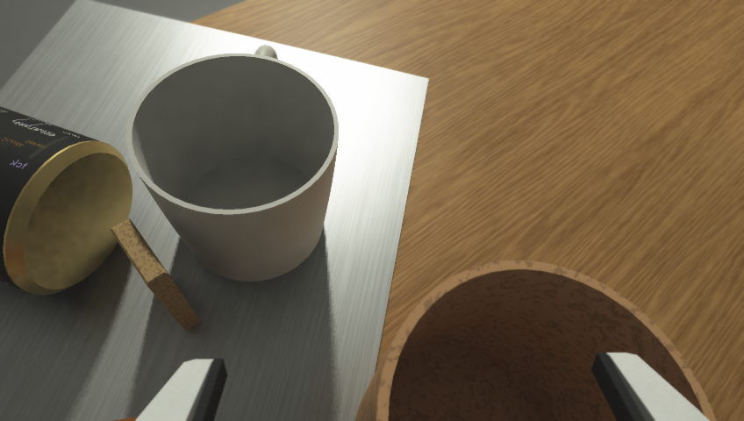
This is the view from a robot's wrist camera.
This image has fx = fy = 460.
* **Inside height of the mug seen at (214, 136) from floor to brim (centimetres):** 7.3 cm
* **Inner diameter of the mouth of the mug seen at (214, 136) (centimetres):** 8.2 cm
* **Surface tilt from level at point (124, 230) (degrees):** 0 degrees
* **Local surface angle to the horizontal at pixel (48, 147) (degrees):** 21 degrees
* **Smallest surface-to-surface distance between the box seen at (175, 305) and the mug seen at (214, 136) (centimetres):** 1.2 cm
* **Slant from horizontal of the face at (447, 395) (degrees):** 0 degrees
